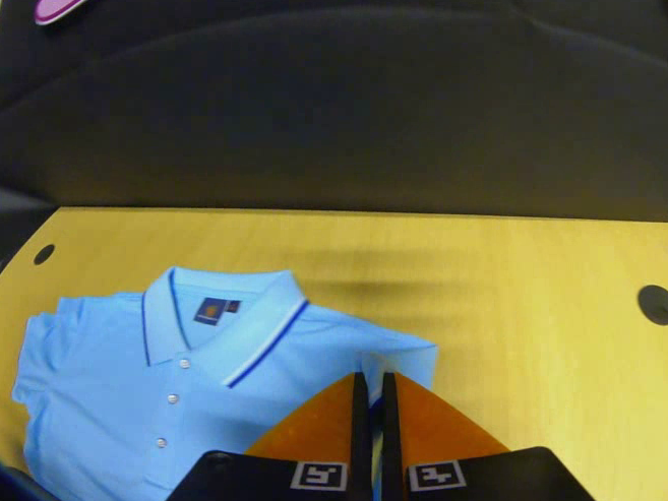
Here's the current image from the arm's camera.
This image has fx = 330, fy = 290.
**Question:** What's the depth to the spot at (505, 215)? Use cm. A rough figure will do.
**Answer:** 33

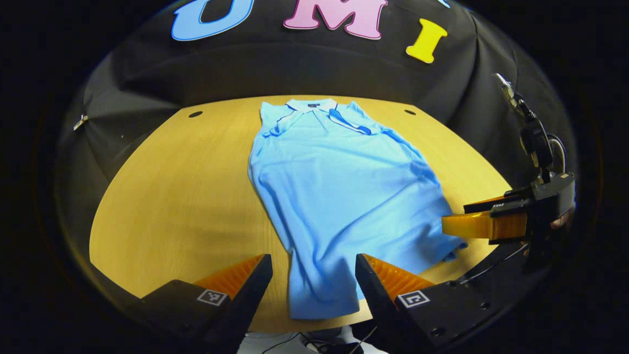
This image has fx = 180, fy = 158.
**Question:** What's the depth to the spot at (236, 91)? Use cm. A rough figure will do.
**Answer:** 54

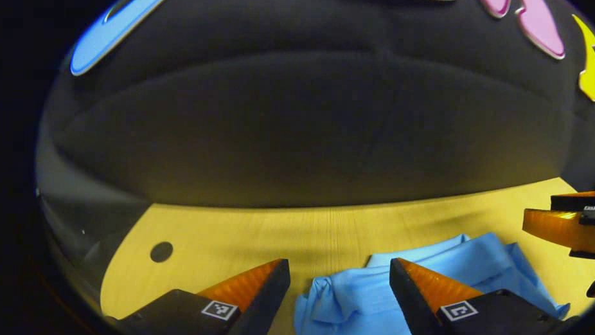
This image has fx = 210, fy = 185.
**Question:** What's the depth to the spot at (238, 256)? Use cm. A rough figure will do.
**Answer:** 25

